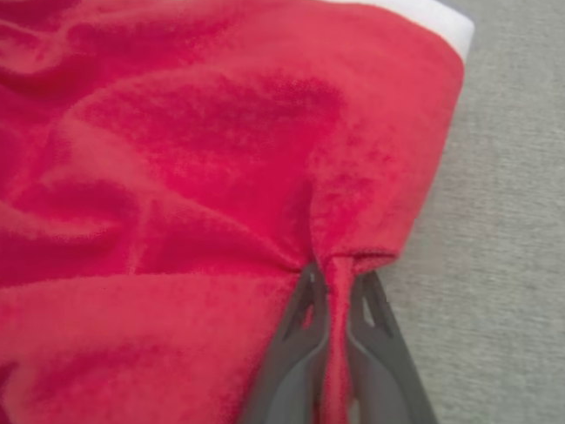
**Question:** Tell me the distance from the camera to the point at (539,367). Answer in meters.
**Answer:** 0.097

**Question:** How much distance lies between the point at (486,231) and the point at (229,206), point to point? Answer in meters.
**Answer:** 0.074

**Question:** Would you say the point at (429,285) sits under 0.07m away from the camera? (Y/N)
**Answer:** N

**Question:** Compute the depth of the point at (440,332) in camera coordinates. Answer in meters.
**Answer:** 0.103

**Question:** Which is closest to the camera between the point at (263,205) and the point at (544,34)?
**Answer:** point at (263,205)

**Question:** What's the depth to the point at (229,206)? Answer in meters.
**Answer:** 0.119

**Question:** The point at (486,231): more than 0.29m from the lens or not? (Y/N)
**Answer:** N

